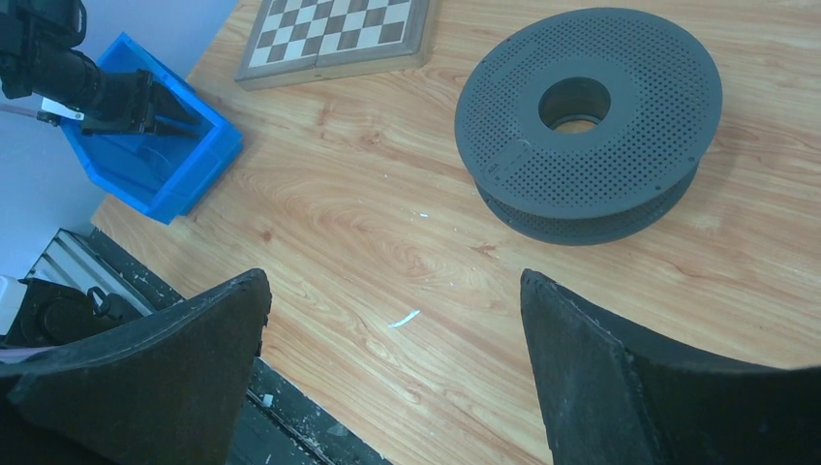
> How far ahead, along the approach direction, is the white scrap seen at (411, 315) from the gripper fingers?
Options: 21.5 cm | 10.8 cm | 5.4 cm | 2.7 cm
10.8 cm
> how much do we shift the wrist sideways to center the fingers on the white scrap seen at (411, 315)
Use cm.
Right by 1.1 cm
